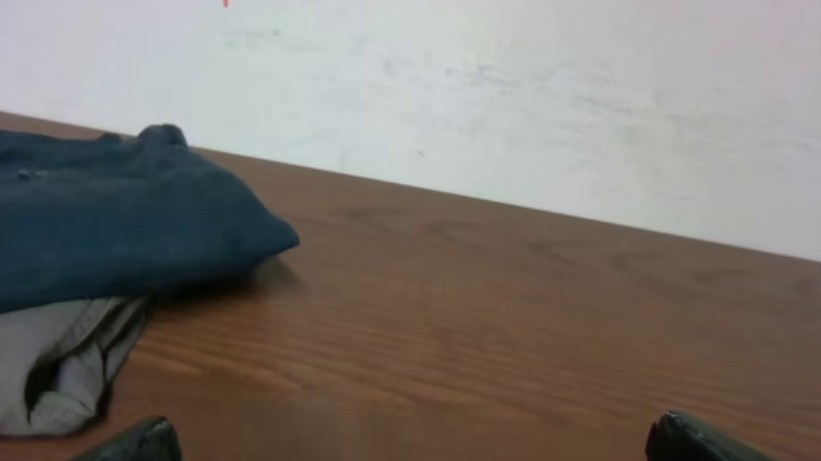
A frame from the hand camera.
* **the fabric at column 17, row 368 distance (gripper tips):** 9.2 in
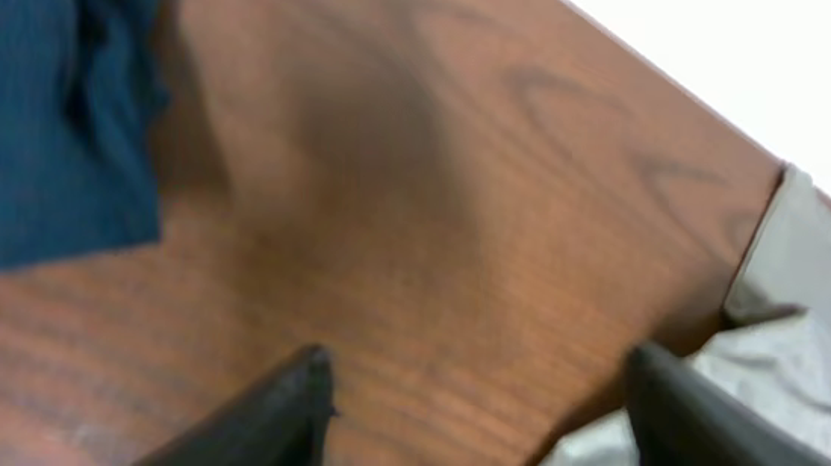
* **the fabric at column 84, row 179 distance (gripper tips):** 4.2 in
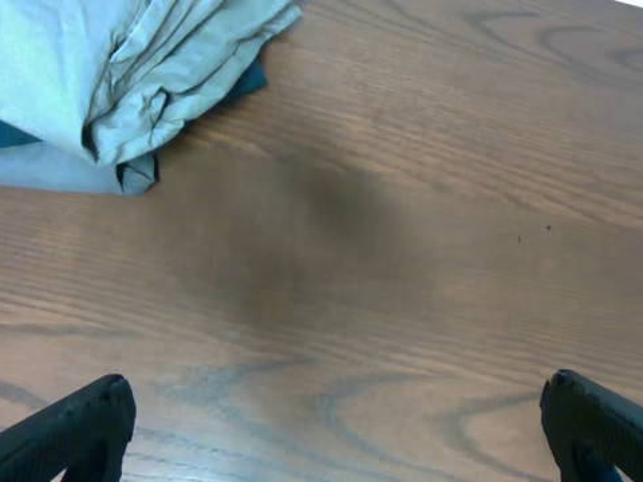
* **the fabric at column 93, row 74 distance (gripper tips):** 11.6 in
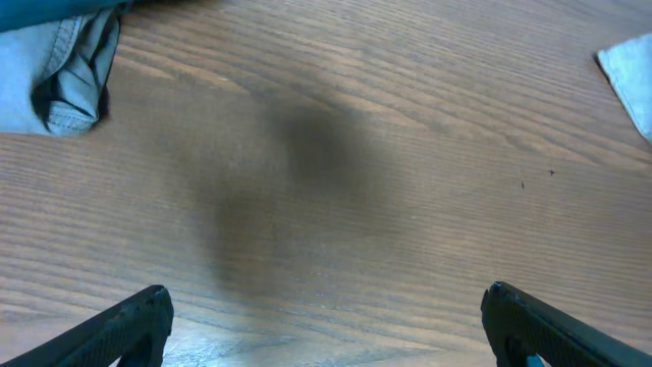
* **the fabric at column 57, row 52 distance (gripper tips):** 9.5 in
